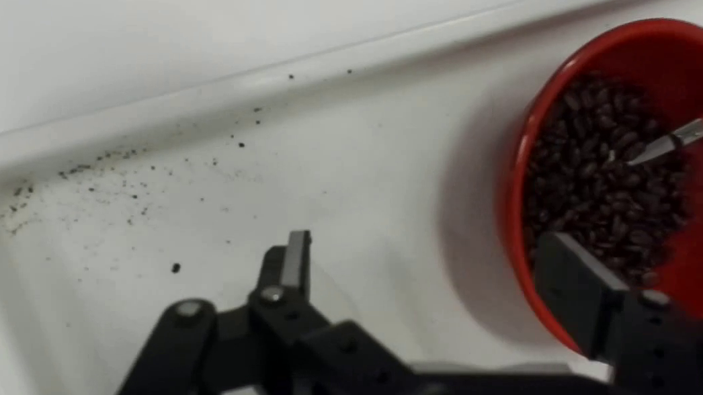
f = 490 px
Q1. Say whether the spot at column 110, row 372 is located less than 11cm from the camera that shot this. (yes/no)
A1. No

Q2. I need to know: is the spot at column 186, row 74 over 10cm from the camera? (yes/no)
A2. Yes

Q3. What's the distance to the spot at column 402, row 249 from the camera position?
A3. 25.5cm, roughly.

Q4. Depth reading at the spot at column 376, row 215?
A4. That's 24.9cm.

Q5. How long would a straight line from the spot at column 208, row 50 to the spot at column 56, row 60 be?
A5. Around 6.3cm, point to point.

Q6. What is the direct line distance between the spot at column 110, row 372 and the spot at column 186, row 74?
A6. My estimate is 13.8cm.

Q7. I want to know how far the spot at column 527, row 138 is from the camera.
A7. I'd say 20.8cm.

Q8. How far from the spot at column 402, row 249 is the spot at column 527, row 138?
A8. ~8.4cm

